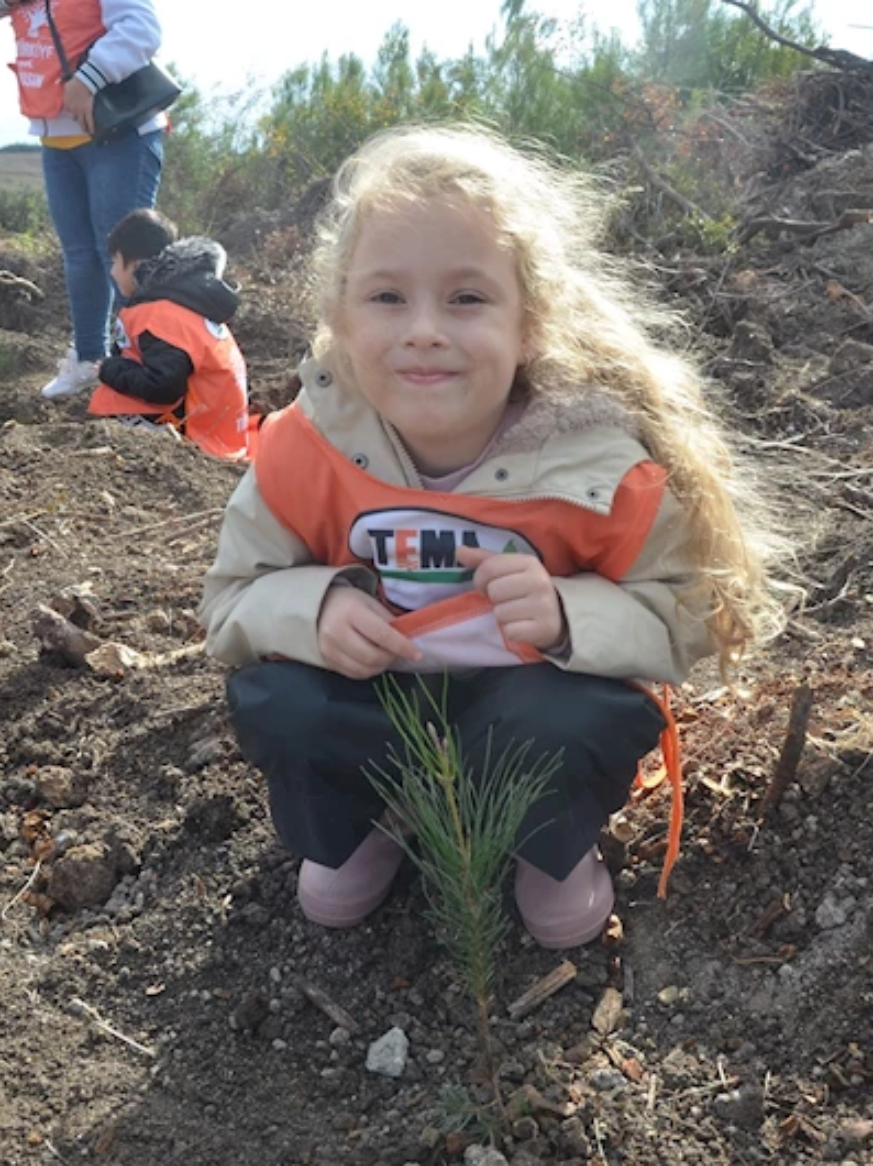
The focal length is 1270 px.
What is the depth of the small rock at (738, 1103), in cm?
176.2
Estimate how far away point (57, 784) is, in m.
2.537
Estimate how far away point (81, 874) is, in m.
2.264
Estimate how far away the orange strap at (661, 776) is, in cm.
208.4
